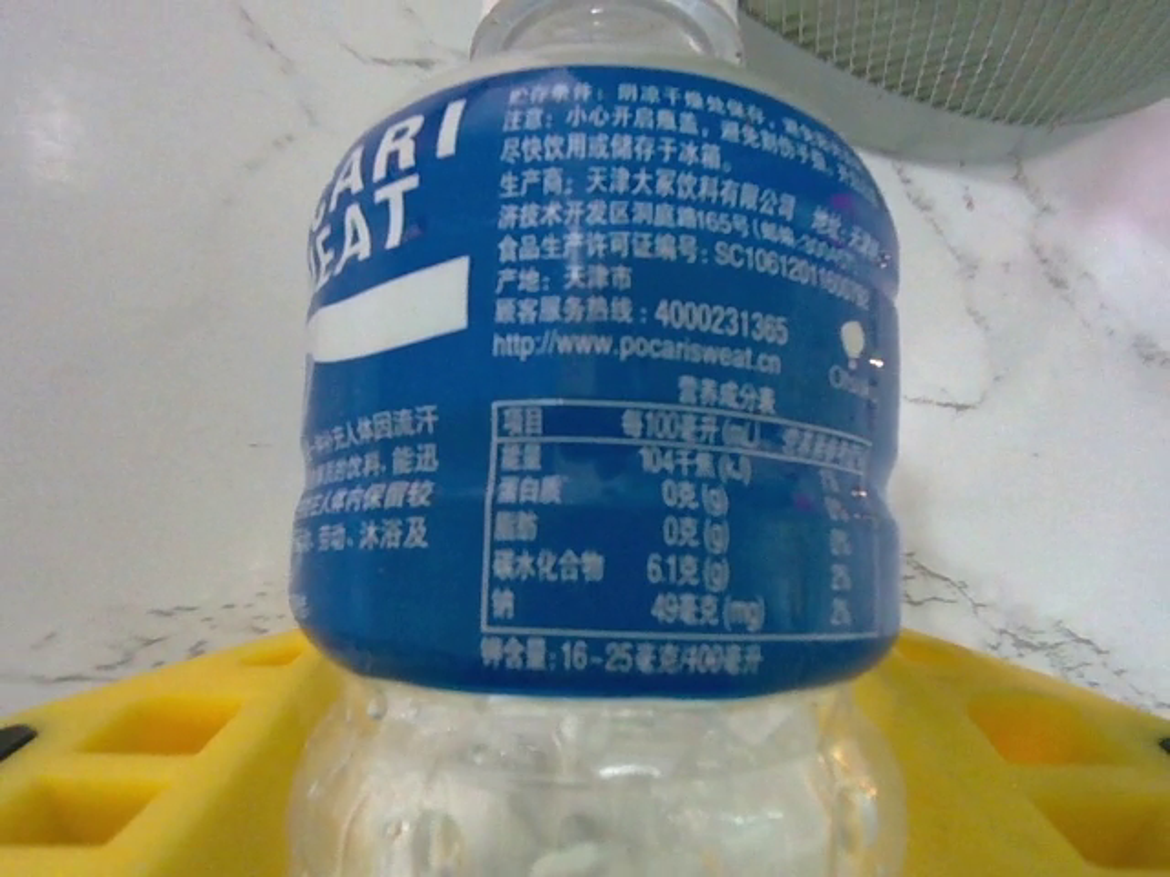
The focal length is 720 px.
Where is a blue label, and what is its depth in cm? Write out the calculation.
Position in the image: (604, 401)
Opposite edges: (594, 695), (603, 66)
Size in pixels = √((603 - 594)² + (695 - 66)²) = 629 px
Real size ≈ 5.5 cm
Depth = focal length × real size / size in pixels = 720 × 5.5 / 629 = 6.3 cm
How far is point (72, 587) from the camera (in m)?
0.103
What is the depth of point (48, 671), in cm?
10.0
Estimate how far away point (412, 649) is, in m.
0.061
